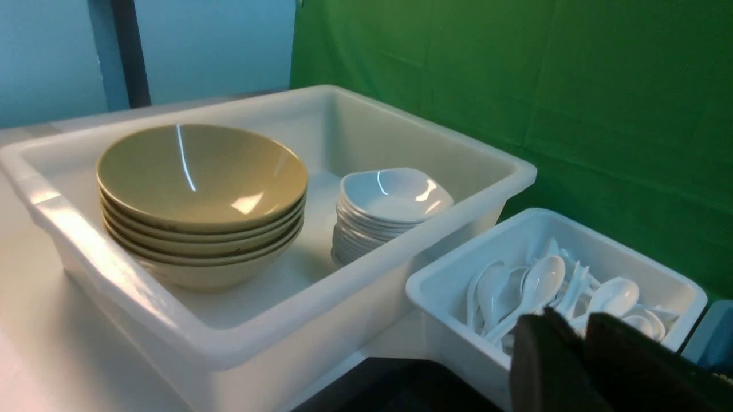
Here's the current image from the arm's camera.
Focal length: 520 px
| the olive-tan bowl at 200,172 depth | 660mm |
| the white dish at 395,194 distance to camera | 636mm |
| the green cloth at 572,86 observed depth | 652mm |
